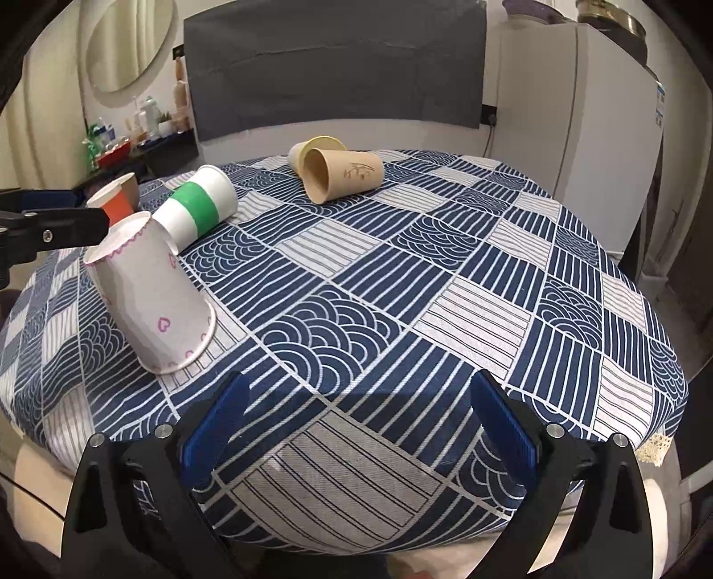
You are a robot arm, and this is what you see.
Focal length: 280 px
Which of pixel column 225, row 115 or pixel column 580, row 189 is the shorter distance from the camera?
pixel column 580, row 189

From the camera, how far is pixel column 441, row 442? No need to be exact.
about 5 inches

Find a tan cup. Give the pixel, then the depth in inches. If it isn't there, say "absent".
column 343, row 174, 11 inches

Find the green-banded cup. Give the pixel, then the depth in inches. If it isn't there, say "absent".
column 196, row 207, 9 inches

